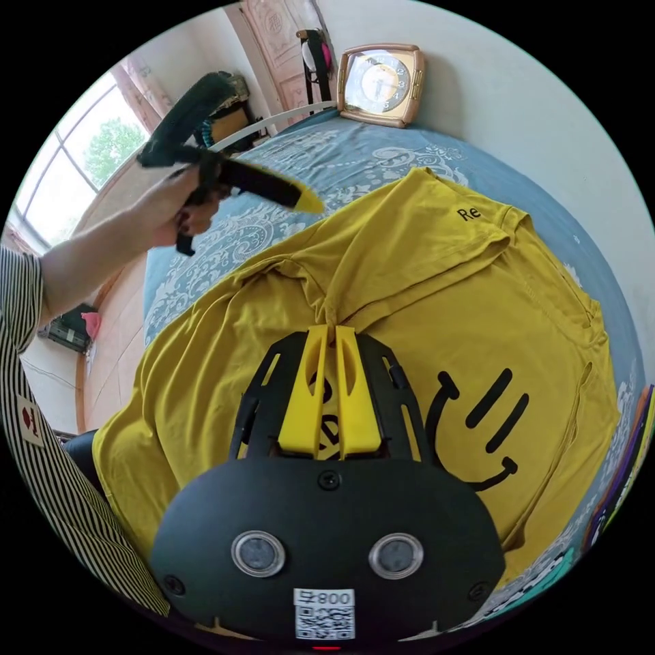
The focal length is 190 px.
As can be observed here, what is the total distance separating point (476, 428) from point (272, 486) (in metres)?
0.233

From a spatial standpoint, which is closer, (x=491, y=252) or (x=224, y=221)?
(x=491, y=252)

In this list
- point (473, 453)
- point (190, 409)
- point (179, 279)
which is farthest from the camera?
point (179, 279)

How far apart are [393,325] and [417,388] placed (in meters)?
0.081

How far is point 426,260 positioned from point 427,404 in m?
0.190

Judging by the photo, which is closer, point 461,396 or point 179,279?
point 461,396

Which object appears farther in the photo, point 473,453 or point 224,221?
point 224,221

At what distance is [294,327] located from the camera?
0.243 metres

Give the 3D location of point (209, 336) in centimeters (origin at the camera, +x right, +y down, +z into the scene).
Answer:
(-17.9, 0.4, 25.0)

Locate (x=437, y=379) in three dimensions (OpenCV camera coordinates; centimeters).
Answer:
(12.3, 5.3, 19.7)

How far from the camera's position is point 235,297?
0.267 metres

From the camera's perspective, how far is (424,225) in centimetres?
25.3

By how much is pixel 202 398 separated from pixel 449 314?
347 mm

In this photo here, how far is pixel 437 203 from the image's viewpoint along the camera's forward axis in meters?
0.260

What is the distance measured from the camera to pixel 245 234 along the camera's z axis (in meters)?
0.371

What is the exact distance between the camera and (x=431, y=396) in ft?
0.630

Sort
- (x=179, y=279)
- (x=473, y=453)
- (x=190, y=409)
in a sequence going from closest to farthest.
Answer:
1. (x=473, y=453)
2. (x=190, y=409)
3. (x=179, y=279)

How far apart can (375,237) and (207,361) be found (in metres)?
0.297

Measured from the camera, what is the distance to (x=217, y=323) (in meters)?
0.257

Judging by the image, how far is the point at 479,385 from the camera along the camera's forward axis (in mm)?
183

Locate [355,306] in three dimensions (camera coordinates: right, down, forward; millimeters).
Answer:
(31, -33, 237)

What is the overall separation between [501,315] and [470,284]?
0.062 m

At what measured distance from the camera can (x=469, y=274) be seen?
0.735 feet
